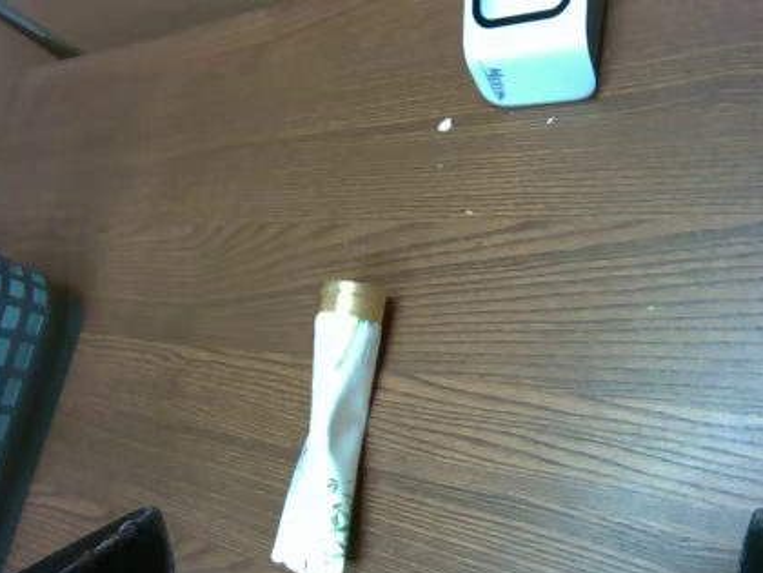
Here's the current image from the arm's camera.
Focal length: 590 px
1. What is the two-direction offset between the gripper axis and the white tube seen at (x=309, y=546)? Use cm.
left by 10.0, down by 23.6
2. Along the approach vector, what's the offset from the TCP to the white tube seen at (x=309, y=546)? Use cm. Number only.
23.3
